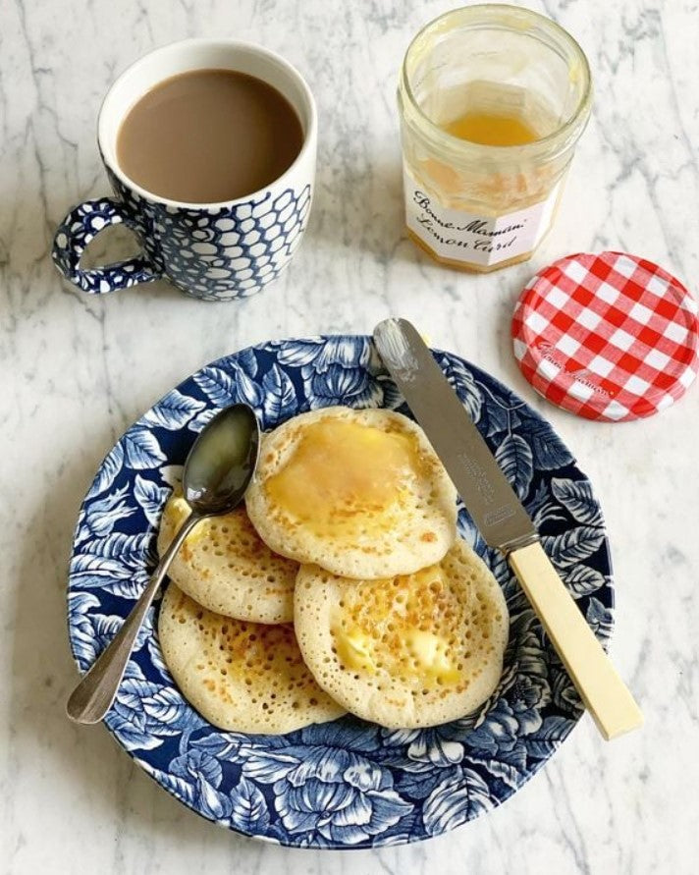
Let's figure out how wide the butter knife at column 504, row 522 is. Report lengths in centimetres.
Approx. 1.9 cm
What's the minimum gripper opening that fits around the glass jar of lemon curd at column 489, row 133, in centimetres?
Approx. 7.6 cm
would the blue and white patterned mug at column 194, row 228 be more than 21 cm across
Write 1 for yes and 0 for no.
0
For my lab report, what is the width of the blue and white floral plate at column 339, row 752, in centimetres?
Approx. 21.1 cm
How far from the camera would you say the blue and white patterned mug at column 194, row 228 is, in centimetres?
Approx. 64.6 cm
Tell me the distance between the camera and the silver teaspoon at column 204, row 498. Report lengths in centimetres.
Approx. 65.4 cm
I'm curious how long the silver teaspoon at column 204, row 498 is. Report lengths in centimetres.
Approx. 14.7 cm
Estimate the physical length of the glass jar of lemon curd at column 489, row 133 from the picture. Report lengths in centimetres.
Approx. 11.5 cm
